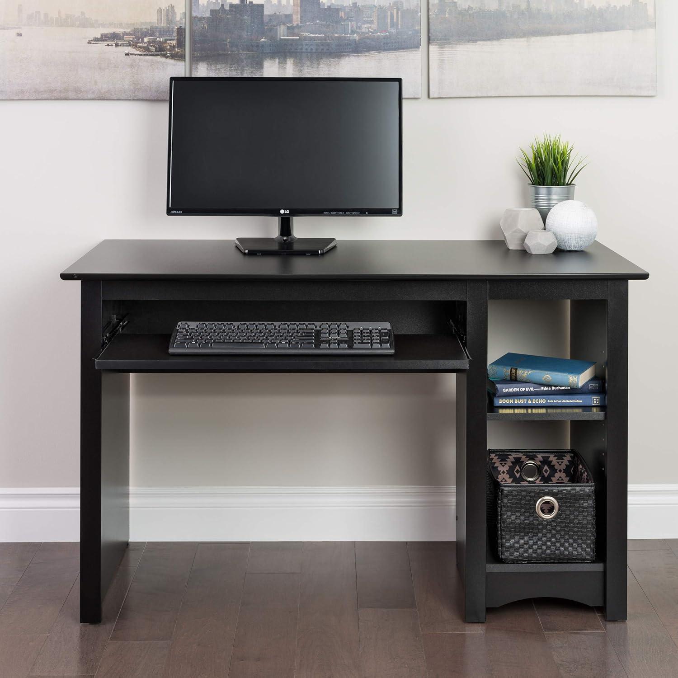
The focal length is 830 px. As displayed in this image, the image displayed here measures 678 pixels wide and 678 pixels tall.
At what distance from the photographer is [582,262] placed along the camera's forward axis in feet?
7.44

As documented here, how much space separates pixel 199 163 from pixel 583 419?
1.30 metres

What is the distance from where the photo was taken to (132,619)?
88.7 inches

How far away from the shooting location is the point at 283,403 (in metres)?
2.72

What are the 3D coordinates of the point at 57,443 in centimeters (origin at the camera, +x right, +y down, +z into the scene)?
(-93, 35, 275)

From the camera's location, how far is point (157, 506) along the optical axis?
8.99 feet

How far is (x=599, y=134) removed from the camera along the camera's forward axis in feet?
8.54

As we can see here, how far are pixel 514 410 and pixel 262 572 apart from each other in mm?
924

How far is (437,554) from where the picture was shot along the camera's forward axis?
265 cm

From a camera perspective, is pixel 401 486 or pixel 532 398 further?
pixel 401 486

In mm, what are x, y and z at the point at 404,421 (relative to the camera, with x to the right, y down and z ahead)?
(215, 272, 2736)

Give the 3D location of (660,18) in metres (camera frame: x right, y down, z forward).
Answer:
(0.98, -0.98, 2.55)

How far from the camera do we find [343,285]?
2.15 meters

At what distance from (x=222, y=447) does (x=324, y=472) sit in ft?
1.14

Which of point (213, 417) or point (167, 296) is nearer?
point (167, 296)

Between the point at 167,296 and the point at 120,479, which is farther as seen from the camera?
the point at 120,479

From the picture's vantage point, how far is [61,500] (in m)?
2.76

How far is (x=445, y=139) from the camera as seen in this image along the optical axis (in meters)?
2.61

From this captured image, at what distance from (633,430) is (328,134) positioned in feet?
4.56

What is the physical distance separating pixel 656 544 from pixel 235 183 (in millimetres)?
1768

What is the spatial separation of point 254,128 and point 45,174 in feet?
2.31
